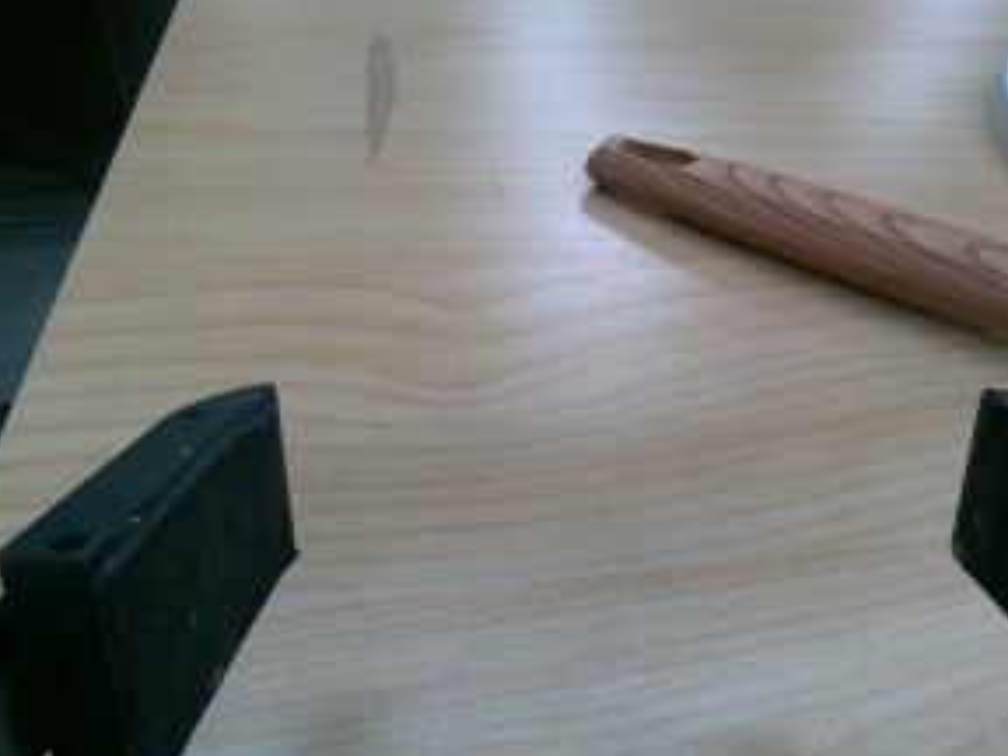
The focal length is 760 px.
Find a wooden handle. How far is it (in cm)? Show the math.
Location: (904, 257)
Endpoints: (817, 267), (842, 194)
Size in pixels = sqrt((842 - 817)^2 + (267 - 194)^2) = 77 px
Actual size ≈ 1.9 cm
Distance from the camera = focal length * actual size / size in pixels = 760 * 1.9 / 77 = 18.8 cm
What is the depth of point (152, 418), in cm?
14.9
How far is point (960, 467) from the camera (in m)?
0.16
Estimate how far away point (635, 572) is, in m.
0.14
